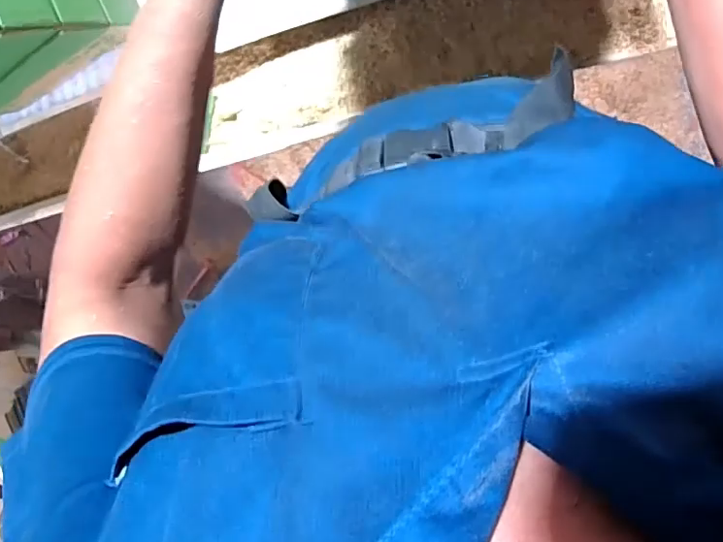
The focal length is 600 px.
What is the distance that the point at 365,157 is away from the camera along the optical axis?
30.5cm

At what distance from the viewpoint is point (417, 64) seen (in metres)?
0.65

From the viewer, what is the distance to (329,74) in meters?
0.70

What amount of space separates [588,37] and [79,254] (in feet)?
1.91

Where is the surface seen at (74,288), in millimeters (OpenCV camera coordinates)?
(-162, 15, 312)

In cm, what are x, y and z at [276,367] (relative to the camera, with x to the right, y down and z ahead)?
(-2.8, 3.2, 19.4)

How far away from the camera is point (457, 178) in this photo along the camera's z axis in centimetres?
26.2

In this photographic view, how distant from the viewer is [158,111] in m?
0.32

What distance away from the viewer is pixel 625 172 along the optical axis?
0.24 metres

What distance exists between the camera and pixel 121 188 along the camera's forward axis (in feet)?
1.06

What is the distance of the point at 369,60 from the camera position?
0.67 meters

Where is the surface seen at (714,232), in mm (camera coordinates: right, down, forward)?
(132, -9, 195)

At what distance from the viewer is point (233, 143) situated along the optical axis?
0.77m
